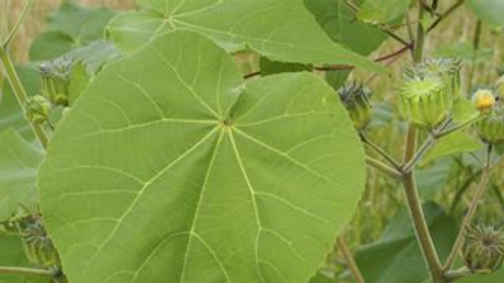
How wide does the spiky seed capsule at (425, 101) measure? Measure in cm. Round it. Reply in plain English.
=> Width-wise, the spiky seed capsule at (425, 101) comes in at 2 centimetres.
